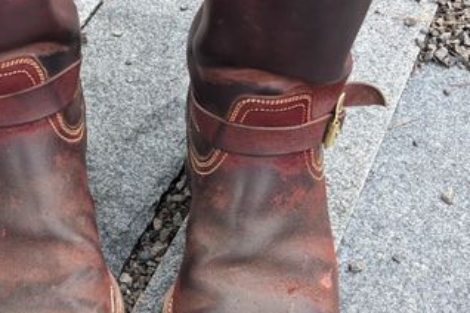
**Question:** Estimate the camera's range to the concrete paving slab at (138, 99). Give it in centimeters.
**Answer:** The depth is 104 cm.

**Question:** Which is the more distant of point (167, 177) and the brass buckle at (336, 123)?
**Answer:** Point (167, 177) is the farther one.

**Question:** Of point (0, 67) and point (161, 46), which sits deeper in the scene?
**Answer:** Point (161, 46) is the more distant one.

**Question:** Give me the depth of point (322, 239). Give it in centimeters.
**Answer:** It's 87 cm away.

